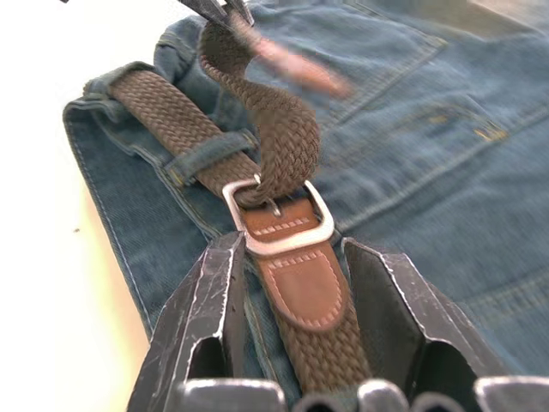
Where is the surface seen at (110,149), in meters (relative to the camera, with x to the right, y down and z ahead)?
(-0.091, -0.031, 0.185)

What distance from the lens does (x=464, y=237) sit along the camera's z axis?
15.7cm

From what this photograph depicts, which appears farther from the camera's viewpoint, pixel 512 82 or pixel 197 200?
pixel 512 82

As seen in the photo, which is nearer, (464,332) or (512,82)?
(464,332)

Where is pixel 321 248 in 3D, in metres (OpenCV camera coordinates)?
(0.019, 0.018, 0.140)

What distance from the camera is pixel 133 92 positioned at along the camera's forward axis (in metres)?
0.183

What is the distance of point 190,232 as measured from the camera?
159mm

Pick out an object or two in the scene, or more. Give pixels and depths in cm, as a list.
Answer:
- buckle (279, 219): 14.6 cm
- belt (282, 138): 14.3 cm

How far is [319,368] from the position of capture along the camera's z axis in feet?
0.375

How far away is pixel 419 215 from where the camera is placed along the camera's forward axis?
0.162m

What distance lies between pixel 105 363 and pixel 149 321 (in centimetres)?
2.0

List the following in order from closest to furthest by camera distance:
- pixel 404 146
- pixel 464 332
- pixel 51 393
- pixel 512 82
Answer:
pixel 464 332 < pixel 51 393 < pixel 404 146 < pixel 512 82

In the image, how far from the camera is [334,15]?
27.1 cm

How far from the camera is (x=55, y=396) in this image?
0.388ft

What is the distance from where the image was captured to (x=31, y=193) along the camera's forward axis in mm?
173

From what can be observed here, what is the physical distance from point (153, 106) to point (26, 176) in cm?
7.8

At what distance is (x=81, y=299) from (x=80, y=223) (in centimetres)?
4.0

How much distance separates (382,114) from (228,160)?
10.1 centimetres
